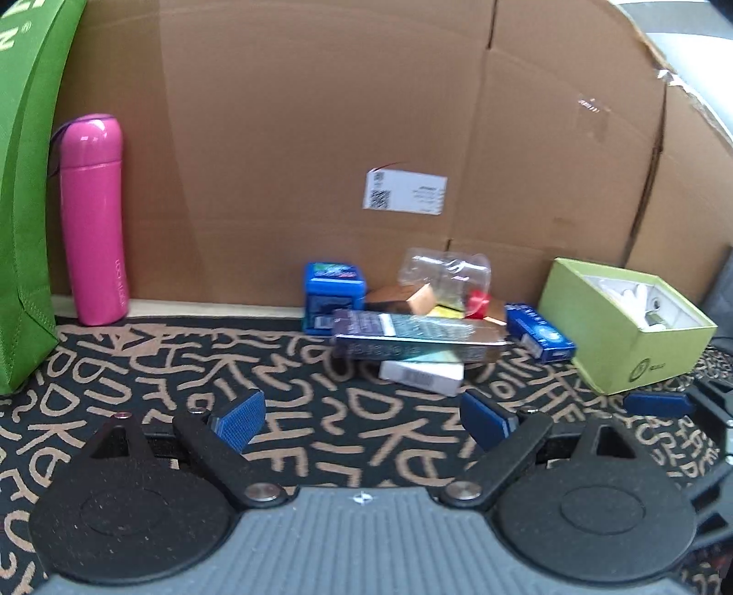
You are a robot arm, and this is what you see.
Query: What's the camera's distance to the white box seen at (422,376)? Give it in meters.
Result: 0.264 metres.
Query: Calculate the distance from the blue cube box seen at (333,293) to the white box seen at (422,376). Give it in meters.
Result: 0.104 metres.
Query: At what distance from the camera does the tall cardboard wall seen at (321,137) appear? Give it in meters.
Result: 0.274 metres.
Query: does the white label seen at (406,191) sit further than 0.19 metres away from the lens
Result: Yes.
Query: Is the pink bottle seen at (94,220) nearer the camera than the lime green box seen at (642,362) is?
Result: Yes.
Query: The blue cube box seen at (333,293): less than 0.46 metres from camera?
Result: Yes.
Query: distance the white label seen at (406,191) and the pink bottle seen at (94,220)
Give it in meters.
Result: 0.292 metres.
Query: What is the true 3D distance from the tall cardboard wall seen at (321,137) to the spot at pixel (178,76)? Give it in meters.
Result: 0.149 metres.
